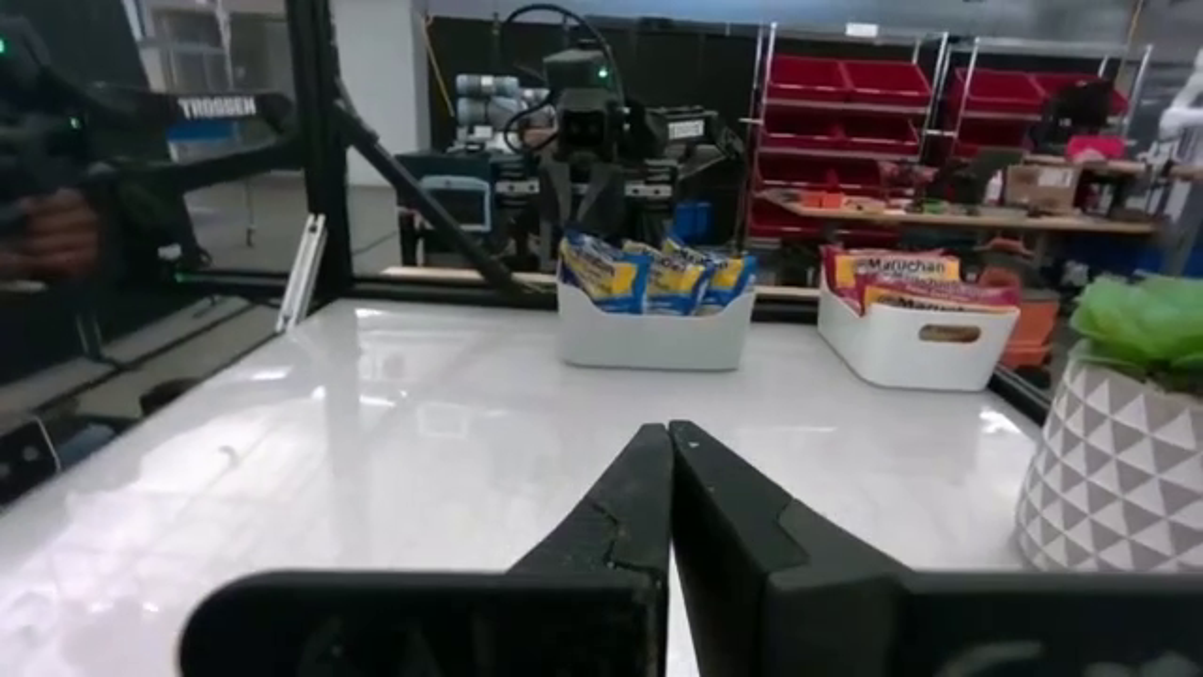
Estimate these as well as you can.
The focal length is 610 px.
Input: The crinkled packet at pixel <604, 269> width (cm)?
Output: Around 5.1 cm
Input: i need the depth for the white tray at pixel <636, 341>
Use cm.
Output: Around 58.3 cm
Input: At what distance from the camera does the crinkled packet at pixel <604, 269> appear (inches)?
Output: Around 22.2 in
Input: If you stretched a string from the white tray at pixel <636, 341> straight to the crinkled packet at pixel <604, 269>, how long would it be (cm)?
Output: Around 7.5 cm
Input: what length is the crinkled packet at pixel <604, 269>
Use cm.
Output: Around 8.4 cm
